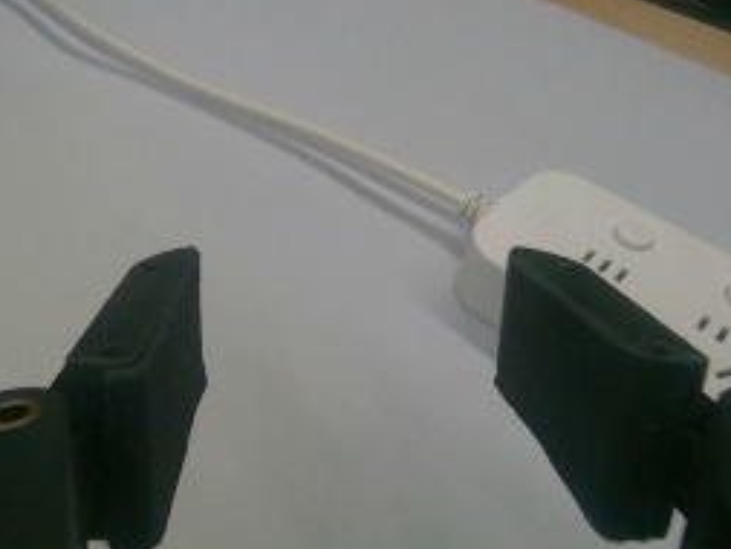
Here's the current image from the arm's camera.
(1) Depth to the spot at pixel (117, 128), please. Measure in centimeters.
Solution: About 31.1 cm
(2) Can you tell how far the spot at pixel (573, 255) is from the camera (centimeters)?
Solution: About 23.7 cm
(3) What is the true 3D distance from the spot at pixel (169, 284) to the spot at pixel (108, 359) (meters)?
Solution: About 0.020 m
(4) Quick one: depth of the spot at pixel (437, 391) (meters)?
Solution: About 0.230 m
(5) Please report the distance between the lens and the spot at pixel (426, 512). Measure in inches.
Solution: About 7.9 in
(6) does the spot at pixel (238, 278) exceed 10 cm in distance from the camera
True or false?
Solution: True
